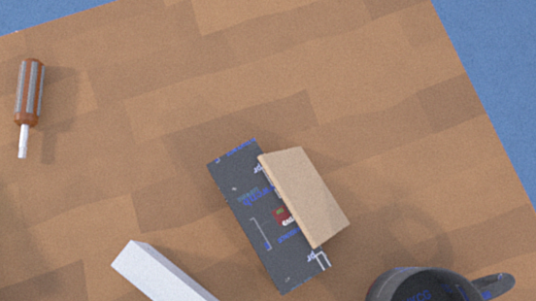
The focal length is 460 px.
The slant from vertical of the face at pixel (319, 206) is 37 degrees.
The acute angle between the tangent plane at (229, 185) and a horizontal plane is 0 degrees.
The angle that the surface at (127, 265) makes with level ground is 0 degrees.
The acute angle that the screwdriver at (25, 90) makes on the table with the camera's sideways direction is 89 degrees.
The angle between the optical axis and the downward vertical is 14 degrees.
